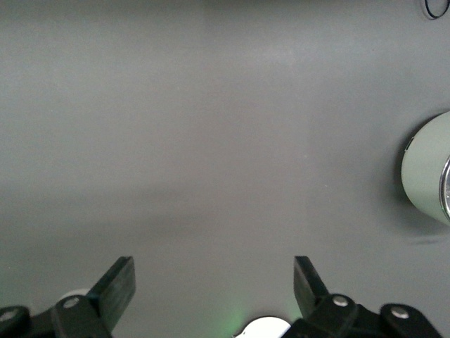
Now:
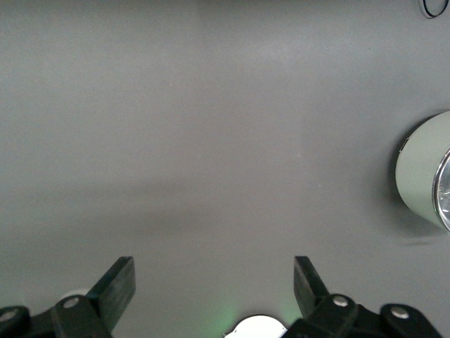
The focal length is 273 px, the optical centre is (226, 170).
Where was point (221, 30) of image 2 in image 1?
[227, 34]
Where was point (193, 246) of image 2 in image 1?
[200, 248]
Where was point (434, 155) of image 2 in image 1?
[440, 153]
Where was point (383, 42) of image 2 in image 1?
[386, 43]
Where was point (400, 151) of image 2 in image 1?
[405, 150]
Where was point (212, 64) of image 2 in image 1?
[219, 67]
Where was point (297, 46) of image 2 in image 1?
[302, 48]
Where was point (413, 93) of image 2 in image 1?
[417, 93]
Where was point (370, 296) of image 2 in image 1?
[378, 296]
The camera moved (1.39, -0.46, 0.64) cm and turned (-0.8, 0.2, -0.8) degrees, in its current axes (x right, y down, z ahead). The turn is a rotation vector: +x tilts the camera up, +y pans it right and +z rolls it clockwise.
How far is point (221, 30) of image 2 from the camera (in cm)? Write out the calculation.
In image 1: (227, 34)
Lens distortion: small
With the camera's turn undone = (227, 34) rotated by (0.8, -0.2, 0.8) degrees = (228, 29)
Parallax in x = 228 - 221 = 7 px, too small to triangulate
Depth by eye ~ 52.9 cm
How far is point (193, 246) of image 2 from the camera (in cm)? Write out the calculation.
In image 1: (200, 248)
Lens distortion: small
With the camera's turn undone = (200, 248) rotated by (0.8, -0.2, 0.8) degrees = (198, 244)
Parallax in x = 198 - 193 = 5 px, too small to triangulate
Depth by eye ~ 65.1 cm
